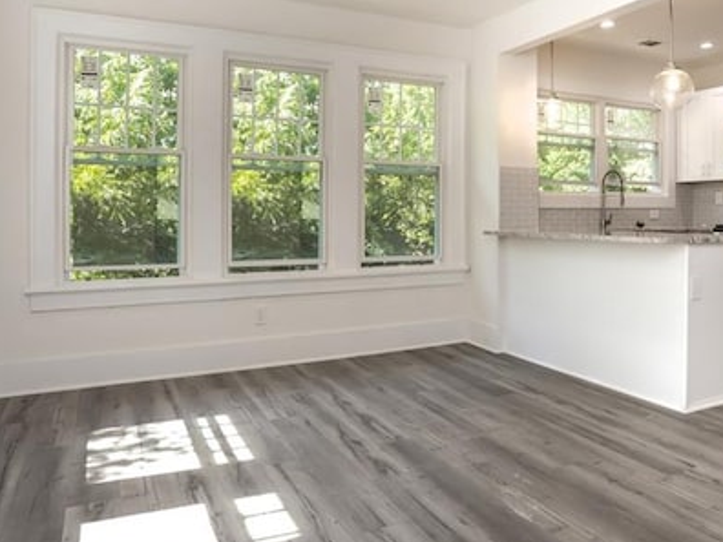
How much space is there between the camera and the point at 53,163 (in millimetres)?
4159

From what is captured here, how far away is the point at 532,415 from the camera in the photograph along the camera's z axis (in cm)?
350

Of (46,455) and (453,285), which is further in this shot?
(453,285)

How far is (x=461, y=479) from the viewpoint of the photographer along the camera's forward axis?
8.89 ft

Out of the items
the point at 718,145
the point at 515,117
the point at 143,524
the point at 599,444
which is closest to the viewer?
the point at 143,524

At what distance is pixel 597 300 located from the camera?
4062 millimetres

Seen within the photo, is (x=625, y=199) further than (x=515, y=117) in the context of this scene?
Yes

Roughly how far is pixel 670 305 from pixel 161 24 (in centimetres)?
376

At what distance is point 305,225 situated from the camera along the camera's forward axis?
4.90 meters

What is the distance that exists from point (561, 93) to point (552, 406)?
348 centimetres

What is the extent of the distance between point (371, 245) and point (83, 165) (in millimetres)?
2136

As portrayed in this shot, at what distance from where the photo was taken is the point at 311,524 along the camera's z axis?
2374 millimetres

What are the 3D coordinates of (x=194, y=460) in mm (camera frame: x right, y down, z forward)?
(-746, 856, 3022)

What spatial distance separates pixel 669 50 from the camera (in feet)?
19.2

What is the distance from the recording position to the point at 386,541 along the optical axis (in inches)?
87.8

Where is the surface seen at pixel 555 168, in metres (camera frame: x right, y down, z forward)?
(1.90, -1.00, 5.91)

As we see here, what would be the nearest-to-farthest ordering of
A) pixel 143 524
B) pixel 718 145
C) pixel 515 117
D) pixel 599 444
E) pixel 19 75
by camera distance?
pixel 143 524
pixel 599 444
pixel 19 75
pixel 515 117
pixel 718 145

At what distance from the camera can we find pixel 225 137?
454 centimetres

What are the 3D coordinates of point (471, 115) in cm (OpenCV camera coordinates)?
(96, -135, 529)

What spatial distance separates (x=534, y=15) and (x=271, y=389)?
3.26 metres

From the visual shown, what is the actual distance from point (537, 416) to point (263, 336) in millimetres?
2158

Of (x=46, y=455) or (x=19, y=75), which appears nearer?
(x=46, y=455)

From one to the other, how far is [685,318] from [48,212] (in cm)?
392
